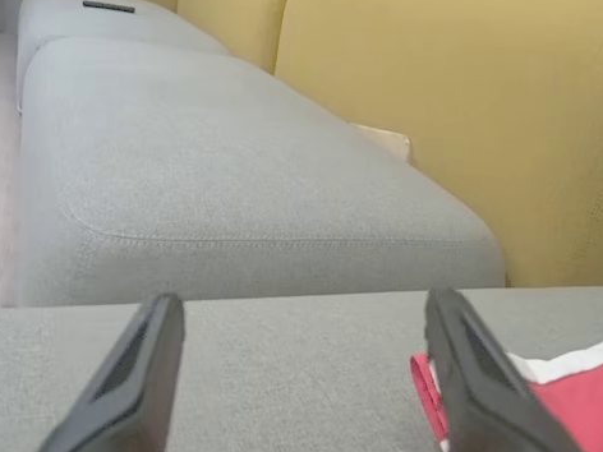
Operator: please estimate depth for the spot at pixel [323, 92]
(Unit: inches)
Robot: Roughly 55.2 inches.
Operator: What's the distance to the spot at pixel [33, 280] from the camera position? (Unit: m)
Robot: Roughly 0.650 meters.
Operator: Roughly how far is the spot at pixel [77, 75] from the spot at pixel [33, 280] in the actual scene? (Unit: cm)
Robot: Roughly 55.5 centimeters.
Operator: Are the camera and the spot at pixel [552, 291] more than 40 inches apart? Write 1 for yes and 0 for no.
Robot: 0
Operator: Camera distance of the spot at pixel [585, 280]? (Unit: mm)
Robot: Roughly 785 millimeters.
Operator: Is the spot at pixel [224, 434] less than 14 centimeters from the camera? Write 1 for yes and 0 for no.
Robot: 0
